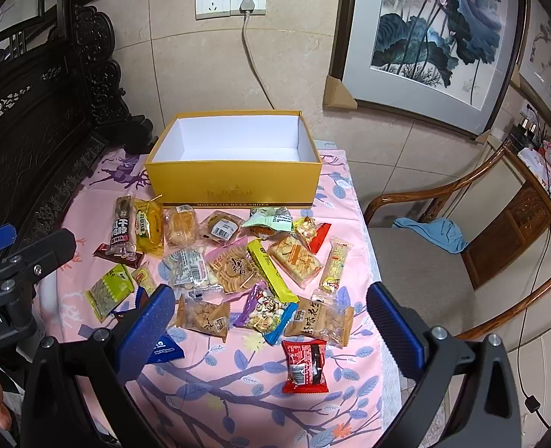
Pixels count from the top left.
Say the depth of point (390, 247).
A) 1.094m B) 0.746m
B

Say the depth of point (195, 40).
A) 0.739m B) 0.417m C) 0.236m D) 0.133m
B

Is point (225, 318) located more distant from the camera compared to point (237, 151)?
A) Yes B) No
B

